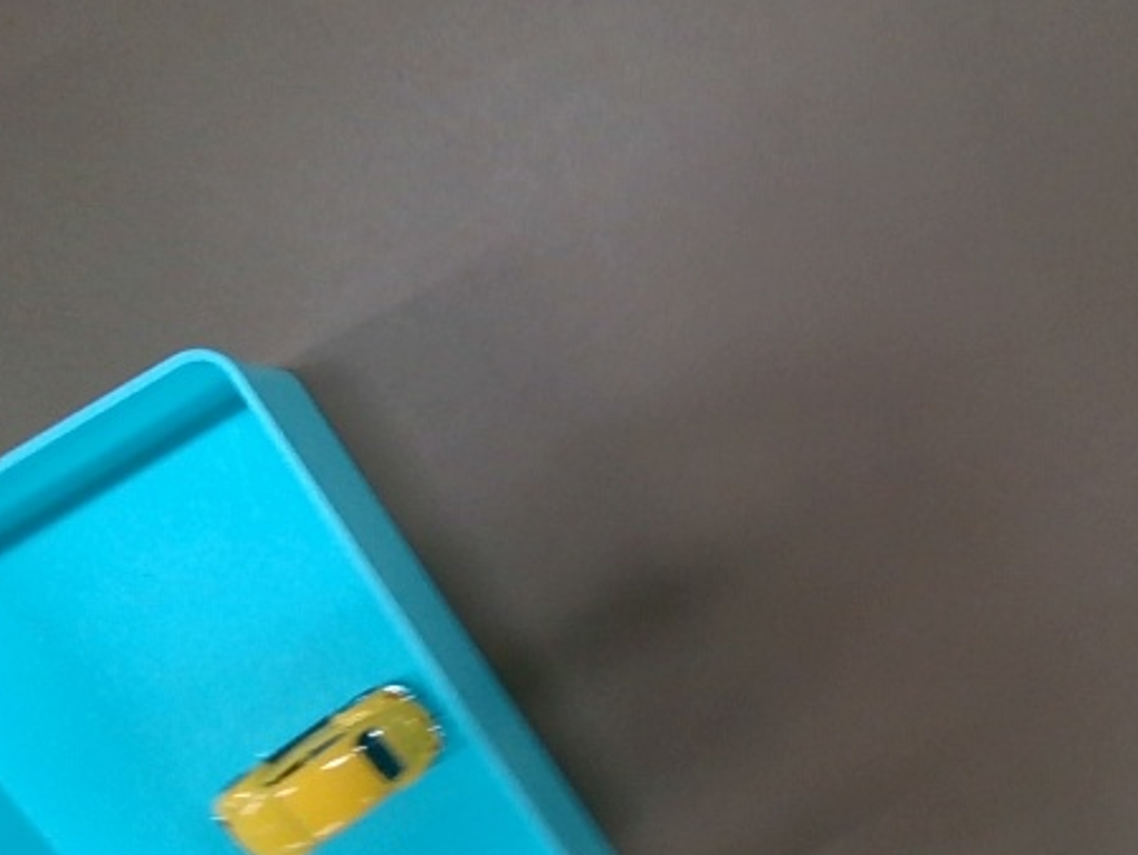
Before I go further, how long is the yellow beetle car? Tell me briefly. -> It measures roughly 93 mm.
Is the yellow beetle car small enough across to fit a 90 mm opening? True or false? -> true
Need depth of the yellow beetle car from the camera. Tell me briefly. -> It's about 417 mm away.
